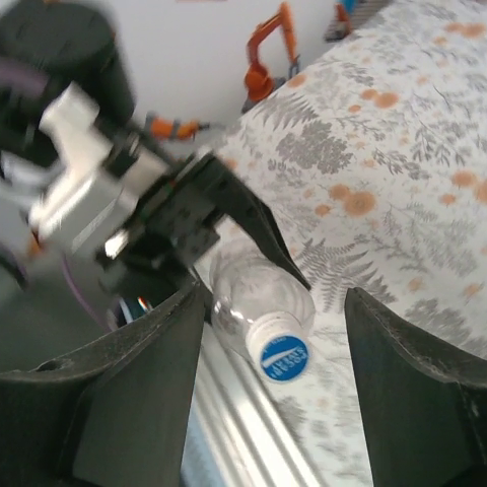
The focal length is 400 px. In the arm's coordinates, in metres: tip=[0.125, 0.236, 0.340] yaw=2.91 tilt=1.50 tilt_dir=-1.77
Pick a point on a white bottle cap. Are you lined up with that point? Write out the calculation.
White bottle cap: at (275, 342)
Spot straight below the gripper: (406, 441)
Offset right in the picture ≈ -0.021 m
Offset up in the picture ≈ 0.002 m
Picture right, in the arm's axes = (cos(yaw), sin(yaw)) = (cos(2.91), sin(2.91)) = (-0.973, 0.230)
Picture up, in the arm's axes = (-sin(yaw), cos(yaw)) = (-0.230, -0.973)
Move = offset right · picture right + offset up · picture up = -0.021 · (-0.973, 0.230) + 0.002 · (-0.230, -0.973) = (0.020, -0.007) m
New position = tip + move = (0.125, 0.236) + (0.020, -0.007) = (0.145, 0.229) m
Distance to move = √(0.020² + (-0.007)²) = 0.021 m
Lined up (within 0.02 m)? 0.021 ≥ 0.02, so no
